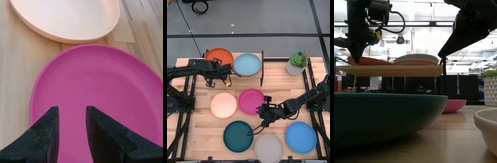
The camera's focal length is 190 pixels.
**Question:** Quick sanity check: the magenta plate at pixel 116,105 more than 0.19 meters out from the camera? (Y/N)
**Answer:** Y.

**Question:** Ranking the point at 131,23 and the point at 133,121 by distance from the camera, which comes out farther?
**Answer:** point at 131,23

**Question:** Which one is more in the foreground, the point at 113,114 or the point at 124,44?
**Answer:** point at 113,114

**Question:** Compute the depth of the point at 67,47 in camera coordinates. I need it in m. Number only.
**Answer:** 0.280

